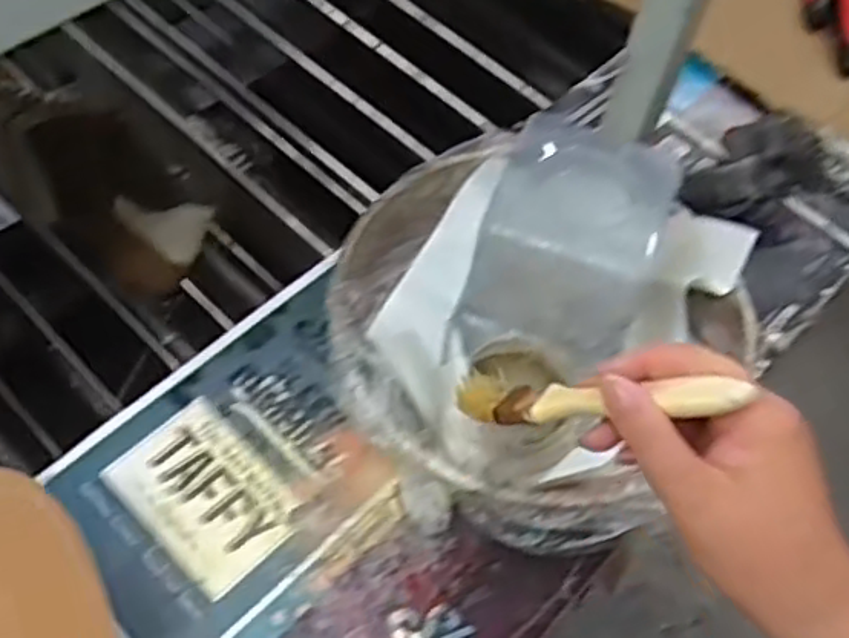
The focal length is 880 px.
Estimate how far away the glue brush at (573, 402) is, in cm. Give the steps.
Edge pixels: (457, 395), (754, 400)
Real span across the view ≈ 13.2 cm
Span in the image = √((754 − 457)² + (400 − 395)²) = 297 px
Distance = focal length × real span ÷ span in the image = 880 × 13.2 ÷ 297 = 39.1 cm
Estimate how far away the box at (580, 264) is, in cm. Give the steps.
Edge pixels: (554, 119), (474, 362)
Real span across the view ≈ 15.5 cm
Span in the image = √((554 − 474)² + (362 − 119)²) = 256 px
Distance = focal length × real span ÷ span in the image = 880 × 15.5 ÷ 256 = 53.3 cm
